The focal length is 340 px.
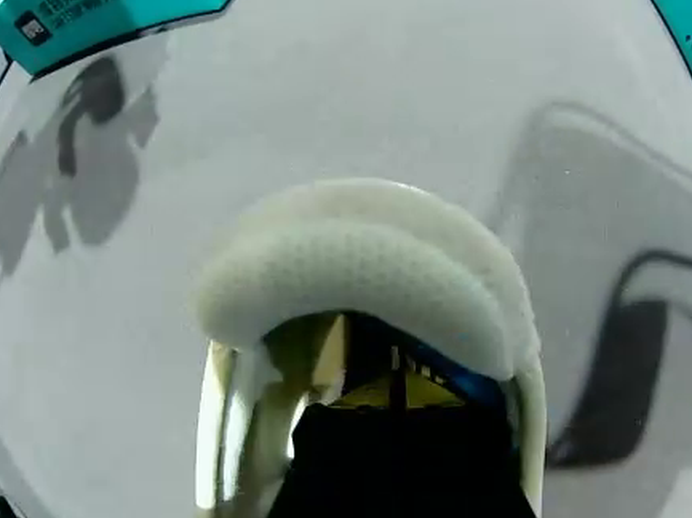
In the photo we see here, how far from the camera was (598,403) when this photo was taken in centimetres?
12.2

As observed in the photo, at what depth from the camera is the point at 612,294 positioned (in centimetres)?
13.1

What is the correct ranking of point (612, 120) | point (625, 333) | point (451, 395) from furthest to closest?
point (612, 120) > point (625, 333) > point (451, 395)

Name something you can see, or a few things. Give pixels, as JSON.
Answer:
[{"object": "padded heel collar", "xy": [360, 256]}]

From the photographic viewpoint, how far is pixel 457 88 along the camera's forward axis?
0.540 ft

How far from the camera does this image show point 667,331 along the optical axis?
120mm

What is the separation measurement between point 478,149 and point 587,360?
0.12 metres

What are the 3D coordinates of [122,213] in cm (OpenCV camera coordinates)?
(-14.4, -2.7, 18.1)

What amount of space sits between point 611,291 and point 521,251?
56 millimetres

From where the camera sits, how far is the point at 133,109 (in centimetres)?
19.9

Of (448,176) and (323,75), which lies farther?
(323,75)

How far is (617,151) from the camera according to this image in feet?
0.47

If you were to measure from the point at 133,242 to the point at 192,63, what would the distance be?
5.20 inches

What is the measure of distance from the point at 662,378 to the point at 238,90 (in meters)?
0.30

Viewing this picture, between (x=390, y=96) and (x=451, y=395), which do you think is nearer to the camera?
(x=451, y=395)

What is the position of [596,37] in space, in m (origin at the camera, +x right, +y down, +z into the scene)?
(0.180, -0.169, 0.161)

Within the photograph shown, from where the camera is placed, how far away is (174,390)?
6.09 inches

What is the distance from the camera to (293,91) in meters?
0.18
